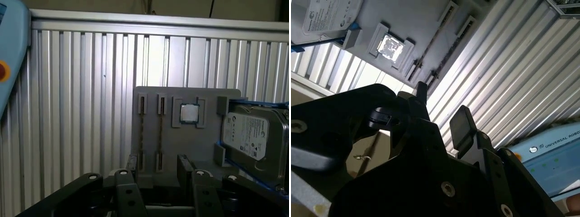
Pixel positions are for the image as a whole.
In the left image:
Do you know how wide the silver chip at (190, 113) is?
~0.034 meters
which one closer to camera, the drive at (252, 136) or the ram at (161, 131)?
the drive
